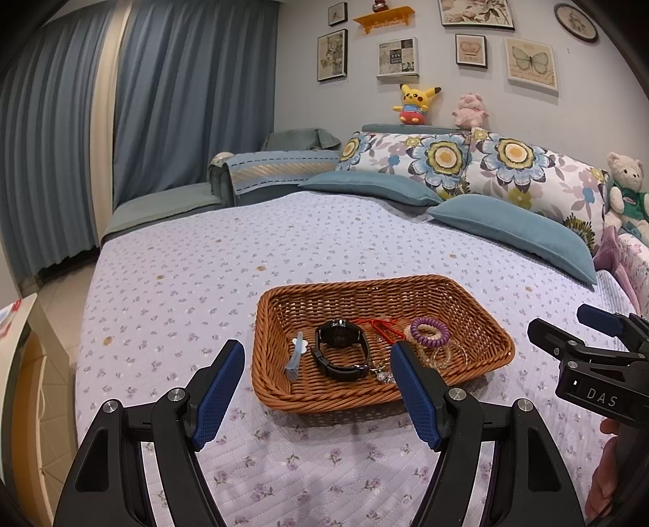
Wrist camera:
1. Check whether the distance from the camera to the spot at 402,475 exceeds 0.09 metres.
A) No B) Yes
B
